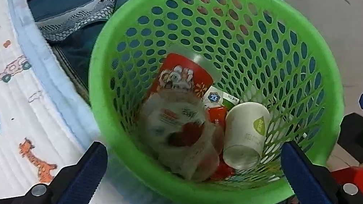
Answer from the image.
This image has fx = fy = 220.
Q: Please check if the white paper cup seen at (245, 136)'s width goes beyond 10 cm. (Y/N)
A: N
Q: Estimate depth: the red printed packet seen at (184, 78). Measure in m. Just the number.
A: 0.285
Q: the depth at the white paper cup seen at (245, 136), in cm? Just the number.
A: 28.1
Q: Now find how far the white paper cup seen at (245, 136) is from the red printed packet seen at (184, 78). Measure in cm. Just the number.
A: 11.1
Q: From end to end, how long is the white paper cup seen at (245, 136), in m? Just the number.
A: 0.103
